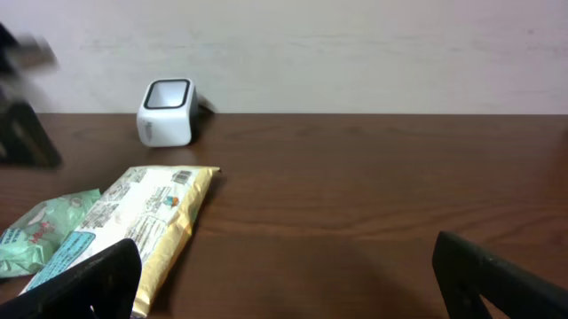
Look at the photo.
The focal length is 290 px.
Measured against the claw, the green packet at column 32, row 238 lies left.
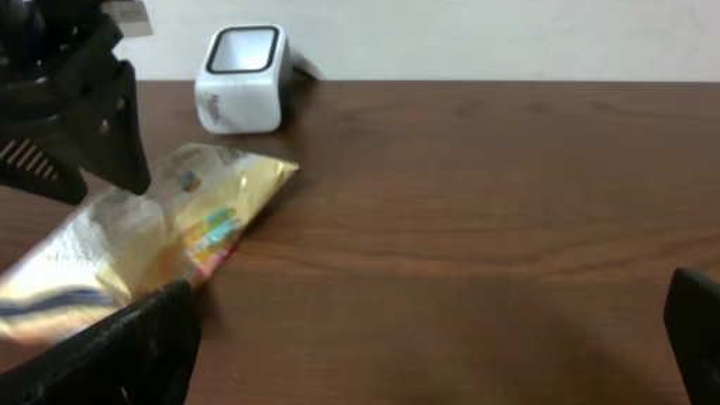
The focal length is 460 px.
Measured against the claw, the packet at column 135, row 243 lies left.
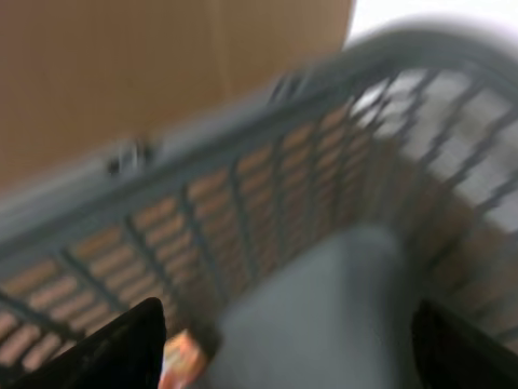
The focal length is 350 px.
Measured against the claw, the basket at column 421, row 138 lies right.
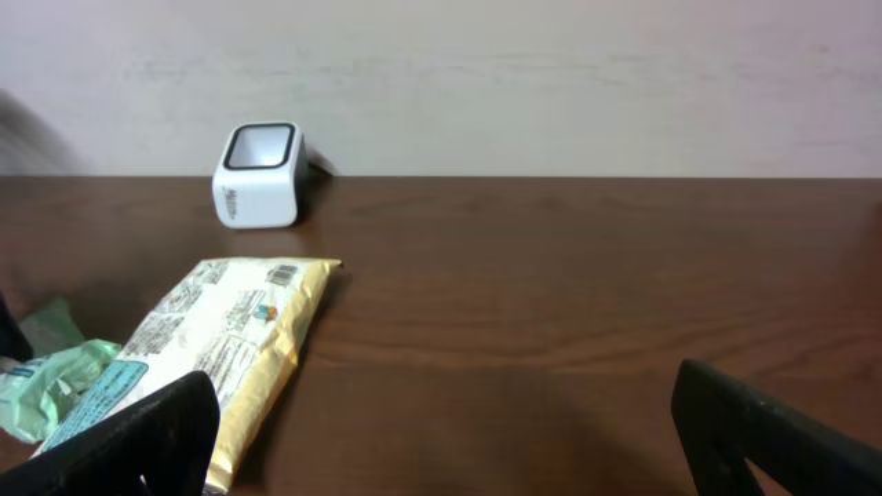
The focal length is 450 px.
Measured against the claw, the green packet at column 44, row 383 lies left.
